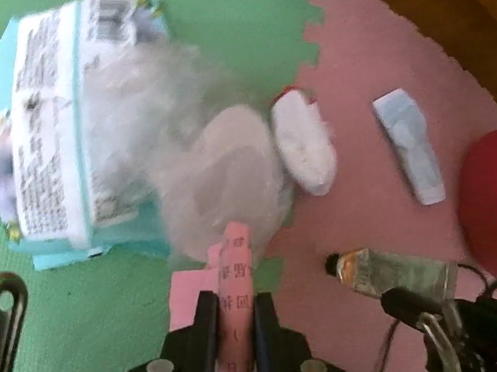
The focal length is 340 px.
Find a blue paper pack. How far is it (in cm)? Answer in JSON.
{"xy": [50, 135], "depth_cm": 17.4}
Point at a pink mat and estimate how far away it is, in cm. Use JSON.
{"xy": [366, 69], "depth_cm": 33.2}
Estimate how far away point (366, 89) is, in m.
0.327
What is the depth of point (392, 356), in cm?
31.4
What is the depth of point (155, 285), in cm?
24.4
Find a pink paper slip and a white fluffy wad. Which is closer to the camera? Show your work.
Pink paper slip: at (237, 279), depth: about 11.9 cm
White fluffy wad: at (303, 145), depth: about 25.0 cm
Compare the depths: 11.9 < 25.0
Answer: pink paper slip
